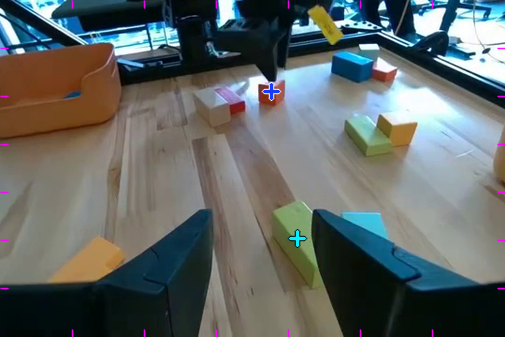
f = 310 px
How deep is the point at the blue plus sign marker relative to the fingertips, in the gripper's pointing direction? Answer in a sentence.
I'd say 350 mm.

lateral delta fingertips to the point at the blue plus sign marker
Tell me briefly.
37 mm right, roughly.

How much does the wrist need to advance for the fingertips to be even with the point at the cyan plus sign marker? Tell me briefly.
Around 98 mm forward.

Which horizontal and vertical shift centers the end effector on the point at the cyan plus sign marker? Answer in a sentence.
The move is 33 mm right and 71 mm down.

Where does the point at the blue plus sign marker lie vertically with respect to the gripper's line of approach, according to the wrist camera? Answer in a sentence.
That's 7 mm up, gripper frame.

